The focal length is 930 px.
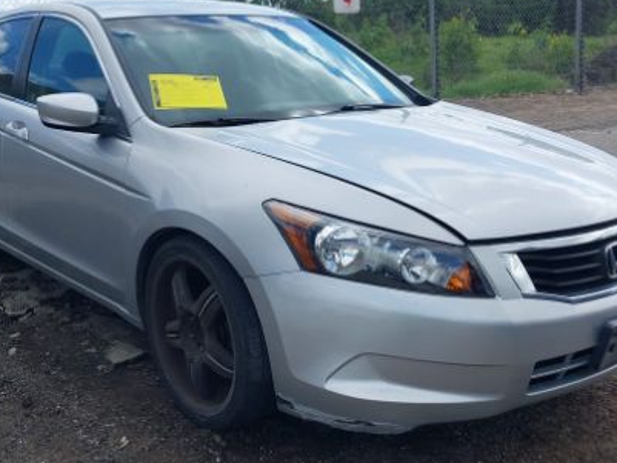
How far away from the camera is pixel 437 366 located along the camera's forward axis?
2730mm

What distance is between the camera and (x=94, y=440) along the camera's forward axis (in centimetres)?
334

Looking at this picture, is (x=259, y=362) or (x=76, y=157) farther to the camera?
(x=76, y=157)

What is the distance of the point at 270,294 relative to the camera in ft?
9.37

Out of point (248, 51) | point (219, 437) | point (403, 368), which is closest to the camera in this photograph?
point (403, 368)

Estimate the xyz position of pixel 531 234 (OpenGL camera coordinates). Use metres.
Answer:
(0.68, -0.01, -2.86)

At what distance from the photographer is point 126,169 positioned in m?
3.52

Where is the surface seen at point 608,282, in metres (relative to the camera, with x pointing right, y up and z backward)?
(0.95, -0.16, -3.01)

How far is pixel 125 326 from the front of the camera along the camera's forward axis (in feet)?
14.4

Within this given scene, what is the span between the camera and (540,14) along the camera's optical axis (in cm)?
1856

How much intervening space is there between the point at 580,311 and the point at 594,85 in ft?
55.2

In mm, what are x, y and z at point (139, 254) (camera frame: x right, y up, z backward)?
(-634, -86, -3431)

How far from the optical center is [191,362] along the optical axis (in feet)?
11.0

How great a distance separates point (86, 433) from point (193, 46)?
1.71 meters

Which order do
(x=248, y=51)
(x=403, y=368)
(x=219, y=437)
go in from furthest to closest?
(x=248, y=51), (x=219, y=437), (x=403, y=368)

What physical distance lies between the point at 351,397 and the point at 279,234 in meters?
0.55

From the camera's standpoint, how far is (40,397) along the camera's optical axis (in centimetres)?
369

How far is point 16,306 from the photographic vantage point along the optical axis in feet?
15.0

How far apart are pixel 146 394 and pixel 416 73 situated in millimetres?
14948

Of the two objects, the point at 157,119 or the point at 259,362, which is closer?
the point at 259,362

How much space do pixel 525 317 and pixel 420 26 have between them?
1542 centimetres

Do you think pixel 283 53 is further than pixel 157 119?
Yes

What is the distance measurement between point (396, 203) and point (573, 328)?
0.64m
